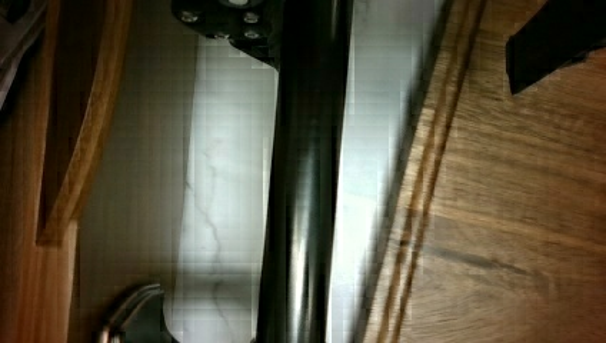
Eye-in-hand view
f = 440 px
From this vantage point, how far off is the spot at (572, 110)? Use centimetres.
20.4 cm
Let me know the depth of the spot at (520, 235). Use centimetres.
20.1 cm
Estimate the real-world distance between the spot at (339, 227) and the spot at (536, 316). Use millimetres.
97 mm
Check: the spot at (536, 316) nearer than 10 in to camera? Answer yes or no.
yes
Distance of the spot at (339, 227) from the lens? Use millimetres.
210 mm
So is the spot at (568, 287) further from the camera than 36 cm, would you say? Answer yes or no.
no
